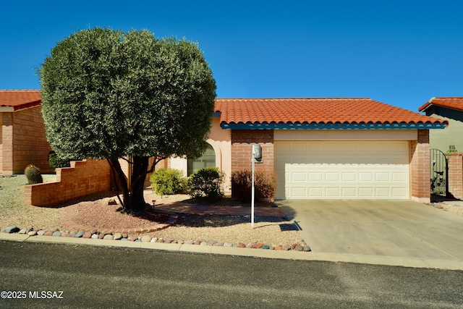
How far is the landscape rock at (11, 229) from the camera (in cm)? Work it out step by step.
Opposite edges: (1, 231), (19, 228)
Physical size ≈ 36.9 cm
Apparent size = √((19 - 1)² + (231 - 228)²) = 18 px
Focal length ≈ 270 px
Distance from the camera = focal length · physical size / apparent size = 270 · 36.9 / 18 = 553.5 cm
